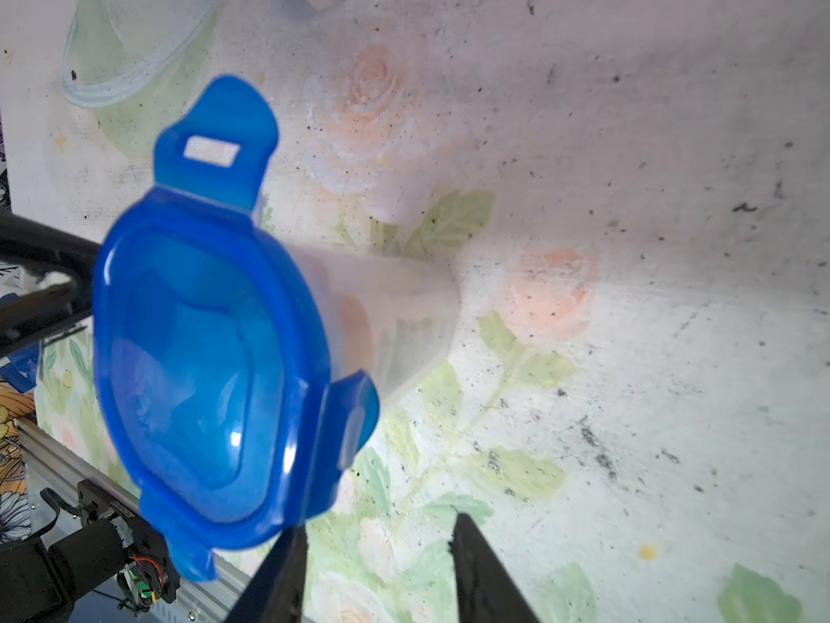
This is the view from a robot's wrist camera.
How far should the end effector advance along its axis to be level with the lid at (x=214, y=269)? 2.3 cm.
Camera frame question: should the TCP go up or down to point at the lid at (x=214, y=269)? Up.
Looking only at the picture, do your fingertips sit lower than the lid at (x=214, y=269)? Yes.
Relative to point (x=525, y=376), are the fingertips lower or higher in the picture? Lower.
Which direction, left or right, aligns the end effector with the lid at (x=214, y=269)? Left.
